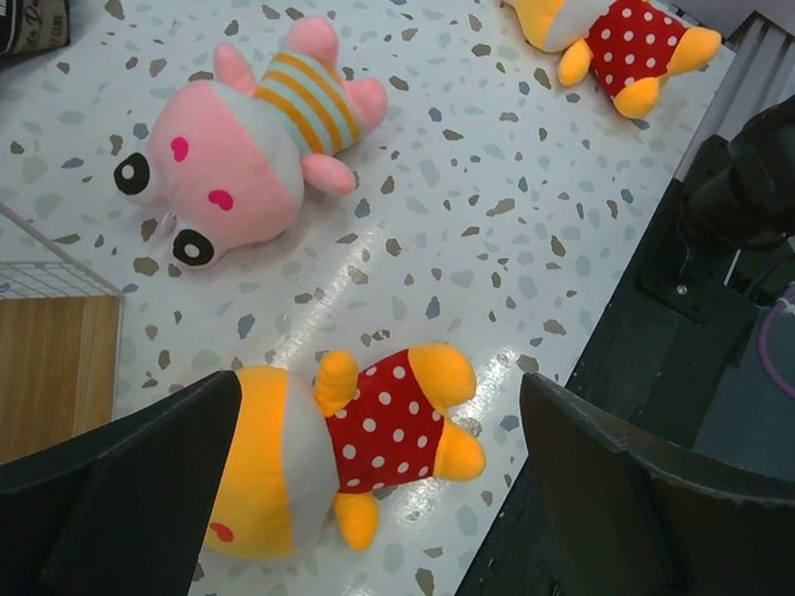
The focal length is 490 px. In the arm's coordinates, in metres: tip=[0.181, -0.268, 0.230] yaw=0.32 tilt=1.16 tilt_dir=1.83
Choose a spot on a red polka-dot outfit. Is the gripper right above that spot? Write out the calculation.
Red polka-dot outfit: pixel (388, 431)
Going straight down, the gripper lands at: (355, 420)
Gap right in the image ≈ 0.020 m
Gap up in the image ≈ -0.006 m
Image right, in the arm's axes = (cos(yaw), sin(yaw)) = (cos(0.32), sin(0.32)) = (0.949, 0.315)
Image up, in the arm's axes = (-sin(yaw), cos(yaw)) = (-0.315, 0.949)
Move = gap right × image right + gap up × image up = 0.020 × (0.949, 0.315) + (-0.006) × (-0.315, 0.949) = (0.021, 0.001) m
New position = tip + move = (0.181, -0.268) + (0.021, 0.001) = (0.202, -0.267) m
Length of the move = √(0.021² + 0.001²) = 0.021 m
Lined up (within 0.02 m)? 0.021 ≥ 0.02, so no
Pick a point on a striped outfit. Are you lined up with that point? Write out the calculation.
Striped outfit: pixel (302, 87)
Going straight down, the gripper lands at: (355, 420)
Gap right in the image ≈ -0.046 m
Gap up in the image ≈ 0.236 m
Image right, in the arm's axes = (cos(yaw), sin(yaw)) = (cos(0.32), sin(0.32)) = (0.949, 0.315)
Image up, in the arm's axes = (-sin(yaw), cos(yaw)) = (-0.315, 0.949)
Move = gap right × image right + gap up × image up = -0.046 × (0.949, 0.315) + 0.236 × (-0.315, 0.949) = (-0.118, 0.209) m
New position = tip + move = (0.181, -0.268) + (-0.118, 0.209) = (0.063, -0.059) m
Length of the move = √((-0.118)² + 0.209²) = 0.240 m
Lined up (within 0.02 m)? 0.240 ≥ 0.02, so no
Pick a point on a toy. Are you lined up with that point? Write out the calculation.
Toy: pixel (236, 143)
Going straight down, the gripper lands at: (355, 420)
Gap right in the image ≈ -0.083 m
Gap up in the image ≈ 0.172 m
Image right, in the arm's axes = (cos(yaw), sin(yaw)) = (cos(0.32), sin(0.32)) = (0.949, 0.315)
Image up, in the arm's axes = (-sin(yaw), cos(yaw)) = (-0.315, 0.949)
Move = gap right × image right + gap up × image up = -0.083 × (0.949, 0.315) + 0.172 × (-0.315, 0.949) = (-0.133, 0.137) m
New position = tip + move = (0.181, -0.268) + (-0.133, 0.137) = (0.048, -0.131) m
Length of the move = √((-0.133)² + 0.137²) = 0.191 m
Lined up (within 0.02 m)? 0.191 ≥ 0.02, so no
